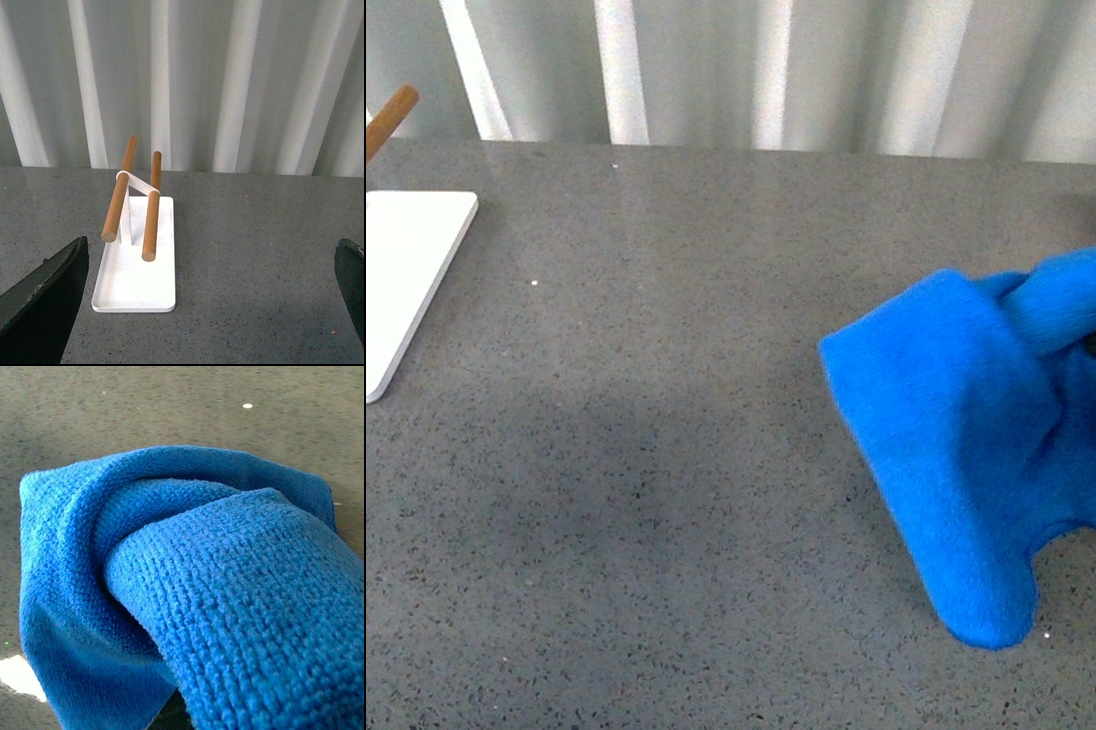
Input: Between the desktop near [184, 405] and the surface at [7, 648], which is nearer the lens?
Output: The surface at [7, 648].
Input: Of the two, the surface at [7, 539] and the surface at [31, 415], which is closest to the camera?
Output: The surface at [7, 539].
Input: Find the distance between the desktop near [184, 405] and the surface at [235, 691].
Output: Approximately 319mm.
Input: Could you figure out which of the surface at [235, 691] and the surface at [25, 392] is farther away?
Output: The surface at [25, 392].
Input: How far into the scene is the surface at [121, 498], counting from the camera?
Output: Approximately 74mm.
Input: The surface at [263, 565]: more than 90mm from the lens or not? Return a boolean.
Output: False
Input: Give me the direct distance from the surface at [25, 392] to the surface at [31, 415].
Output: Approximately 38mm.
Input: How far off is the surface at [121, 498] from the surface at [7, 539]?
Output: Approximately 273mm.
